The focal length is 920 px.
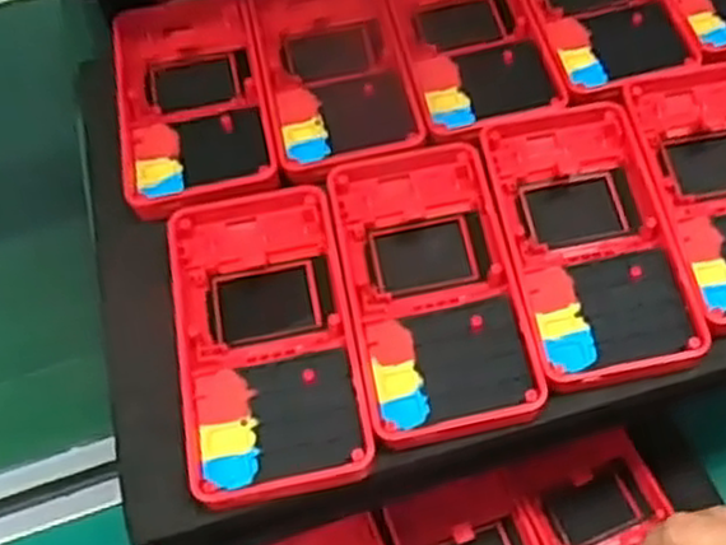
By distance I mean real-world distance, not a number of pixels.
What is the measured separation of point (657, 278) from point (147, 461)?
0.650ft

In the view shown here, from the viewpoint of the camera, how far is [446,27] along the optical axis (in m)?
0.446

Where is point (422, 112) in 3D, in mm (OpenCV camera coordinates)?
(26, -69, 402)

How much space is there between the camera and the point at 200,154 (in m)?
0.409

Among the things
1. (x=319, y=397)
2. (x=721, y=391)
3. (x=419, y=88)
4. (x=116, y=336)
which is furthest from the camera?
(x=721, y=391)

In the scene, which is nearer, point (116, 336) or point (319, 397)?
point (319, 397)

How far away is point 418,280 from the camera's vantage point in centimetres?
35.7

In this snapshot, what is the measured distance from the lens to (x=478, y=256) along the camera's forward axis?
0.361 m

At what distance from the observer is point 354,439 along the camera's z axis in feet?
1.027

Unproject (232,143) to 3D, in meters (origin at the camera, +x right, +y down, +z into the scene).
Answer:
(-0.055, -0.055, 0.410)

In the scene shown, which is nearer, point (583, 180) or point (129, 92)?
point (583, 180)

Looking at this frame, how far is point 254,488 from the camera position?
0.311 meters

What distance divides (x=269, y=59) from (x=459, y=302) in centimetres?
16.4

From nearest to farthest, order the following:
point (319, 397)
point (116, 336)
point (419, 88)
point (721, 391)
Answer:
1. point (319, 397)
2. point (116, 336)
3. point (419, 88)
4. point (721, 391)

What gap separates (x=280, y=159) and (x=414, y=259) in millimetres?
73

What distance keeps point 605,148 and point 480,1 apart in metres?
0.116

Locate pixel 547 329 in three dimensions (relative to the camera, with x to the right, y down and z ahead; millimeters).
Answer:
(68, 21, 331)

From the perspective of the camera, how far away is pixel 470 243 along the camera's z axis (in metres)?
0.366

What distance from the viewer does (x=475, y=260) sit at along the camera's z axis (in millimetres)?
360

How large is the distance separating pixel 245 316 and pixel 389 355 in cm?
6.1

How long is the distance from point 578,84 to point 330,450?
0.197 m

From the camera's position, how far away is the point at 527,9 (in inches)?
16.87
